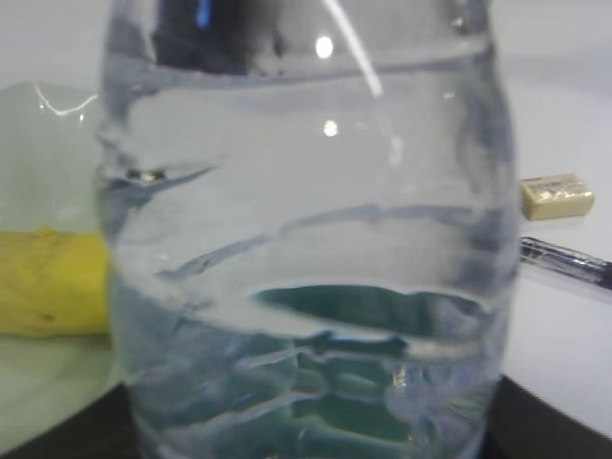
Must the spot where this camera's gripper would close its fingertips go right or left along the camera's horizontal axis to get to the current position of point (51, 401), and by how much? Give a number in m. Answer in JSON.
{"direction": "left", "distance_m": 0.094}

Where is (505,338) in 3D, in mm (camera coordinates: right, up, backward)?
(80, -50, -190)

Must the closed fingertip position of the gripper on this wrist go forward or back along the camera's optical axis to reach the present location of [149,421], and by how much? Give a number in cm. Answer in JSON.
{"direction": "back", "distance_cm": 5.0}

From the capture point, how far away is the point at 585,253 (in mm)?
223

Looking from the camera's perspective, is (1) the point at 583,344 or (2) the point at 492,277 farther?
(2) the point at 492,277

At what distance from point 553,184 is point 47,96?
265 mm

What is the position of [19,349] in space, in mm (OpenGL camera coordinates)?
(-112, -53, -185)

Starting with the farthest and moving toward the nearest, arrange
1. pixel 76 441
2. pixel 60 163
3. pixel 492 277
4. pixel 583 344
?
pixel 60 163 > pixel 492 277 > pixel 583 344 > pixel 76 441

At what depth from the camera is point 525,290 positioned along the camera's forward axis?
0.21m

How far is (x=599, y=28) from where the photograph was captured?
0.45m

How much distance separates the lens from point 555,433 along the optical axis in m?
0.07

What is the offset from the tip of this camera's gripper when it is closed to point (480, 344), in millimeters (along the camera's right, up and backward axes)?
(68, -22, -72)

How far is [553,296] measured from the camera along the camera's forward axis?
8.04 inches

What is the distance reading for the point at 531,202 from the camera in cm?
23.9

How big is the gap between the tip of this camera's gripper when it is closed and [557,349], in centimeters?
11.6

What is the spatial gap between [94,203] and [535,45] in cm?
39.0

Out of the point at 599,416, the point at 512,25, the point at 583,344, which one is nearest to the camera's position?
the point at 599,416

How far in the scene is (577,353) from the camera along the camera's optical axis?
0.598 ft

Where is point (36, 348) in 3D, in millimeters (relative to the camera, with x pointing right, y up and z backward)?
(-105, -52, -185)

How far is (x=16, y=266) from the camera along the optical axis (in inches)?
6.73

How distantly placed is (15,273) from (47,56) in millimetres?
339

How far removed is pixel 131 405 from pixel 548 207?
22.3cm

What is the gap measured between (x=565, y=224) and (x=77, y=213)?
0.25m

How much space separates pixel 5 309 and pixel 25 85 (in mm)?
129

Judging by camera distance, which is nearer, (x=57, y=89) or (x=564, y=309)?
(x=564, y=309)

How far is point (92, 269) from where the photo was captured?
0.17 m

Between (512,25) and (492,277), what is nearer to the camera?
(492,277)
